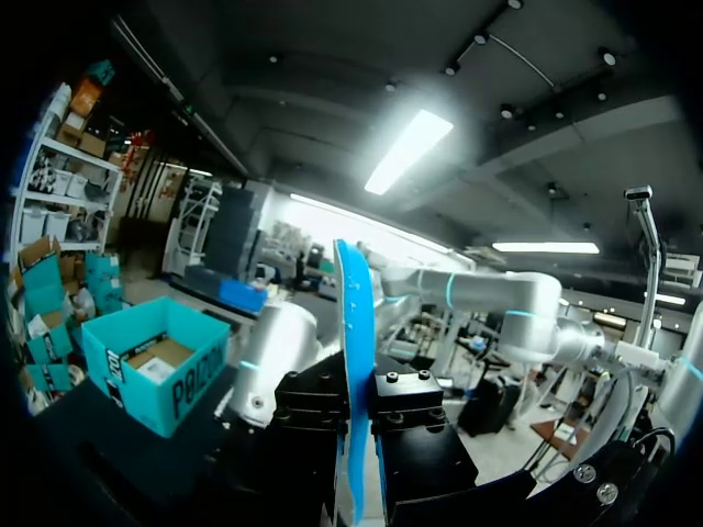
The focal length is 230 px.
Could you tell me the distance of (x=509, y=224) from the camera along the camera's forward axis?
3.470 meters

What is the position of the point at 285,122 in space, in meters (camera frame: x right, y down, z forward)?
(-1.139, -2.309, 2.987)

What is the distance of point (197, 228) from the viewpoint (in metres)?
3.323

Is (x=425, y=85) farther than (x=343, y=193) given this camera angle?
No

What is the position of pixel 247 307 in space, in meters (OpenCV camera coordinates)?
(-0.742, 0.259, 1.432)

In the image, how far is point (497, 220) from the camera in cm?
354.6

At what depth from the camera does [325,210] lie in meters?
4.669

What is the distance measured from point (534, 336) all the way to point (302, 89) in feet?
9.894

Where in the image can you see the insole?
(352, 351)

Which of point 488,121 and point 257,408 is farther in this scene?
point 488,121

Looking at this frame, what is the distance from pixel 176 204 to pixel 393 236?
442.1 cm

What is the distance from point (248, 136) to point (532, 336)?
468.2 cm

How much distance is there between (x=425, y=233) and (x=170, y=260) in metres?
5.104

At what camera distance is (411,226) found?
15.348 feet

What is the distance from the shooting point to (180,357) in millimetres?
559

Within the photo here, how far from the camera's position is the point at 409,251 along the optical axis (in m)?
4.827

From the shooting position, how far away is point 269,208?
14.963ft

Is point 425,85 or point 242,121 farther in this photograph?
point 242,121
